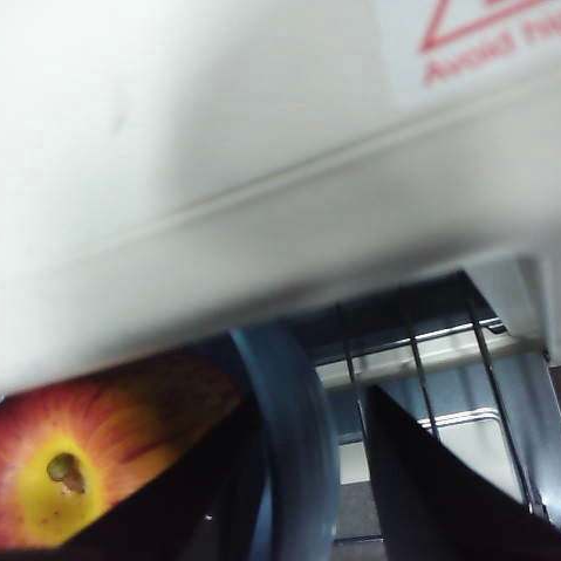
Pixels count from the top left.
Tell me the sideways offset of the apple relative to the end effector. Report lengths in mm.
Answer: 58 mm left
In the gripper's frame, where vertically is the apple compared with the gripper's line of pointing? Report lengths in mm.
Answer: 7 mm down
